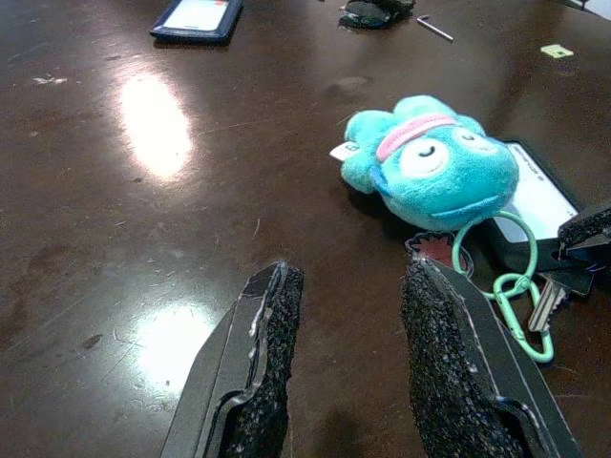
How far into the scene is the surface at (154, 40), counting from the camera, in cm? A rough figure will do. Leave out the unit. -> 37
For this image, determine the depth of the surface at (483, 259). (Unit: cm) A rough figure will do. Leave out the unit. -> 20
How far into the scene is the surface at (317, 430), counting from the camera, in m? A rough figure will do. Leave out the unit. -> 0.15
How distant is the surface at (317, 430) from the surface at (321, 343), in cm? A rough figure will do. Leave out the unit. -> 4
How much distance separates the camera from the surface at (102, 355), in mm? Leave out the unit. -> 169
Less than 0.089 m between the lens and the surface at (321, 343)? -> No
